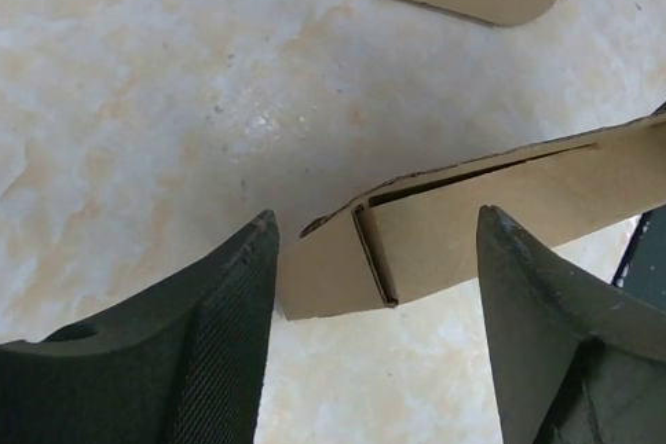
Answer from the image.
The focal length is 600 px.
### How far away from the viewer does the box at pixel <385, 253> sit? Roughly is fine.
About 18 cm

